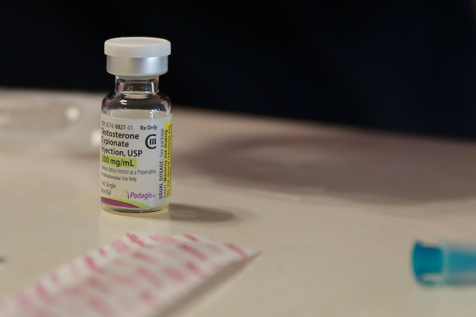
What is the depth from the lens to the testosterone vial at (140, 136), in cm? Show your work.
Edge pixels: (135, 36), (135, 212)
Real size parallel to the image plane ≈ 3.8 cm
Size in the image = 212 - 36 = 176 px
Focal length ≈ 1360 px
Depth = focal length * real size / size in the image = 1360 * 3.8 / 176 = 29.4 cm
